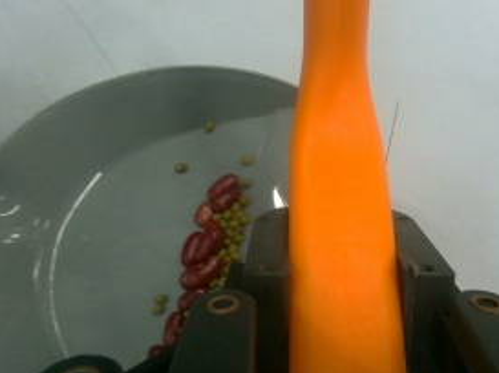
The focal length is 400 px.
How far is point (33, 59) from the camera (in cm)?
24.7
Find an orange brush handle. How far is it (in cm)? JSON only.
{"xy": [348, 368], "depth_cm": 7.3}
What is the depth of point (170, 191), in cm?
19.9
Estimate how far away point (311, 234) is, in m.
0.085
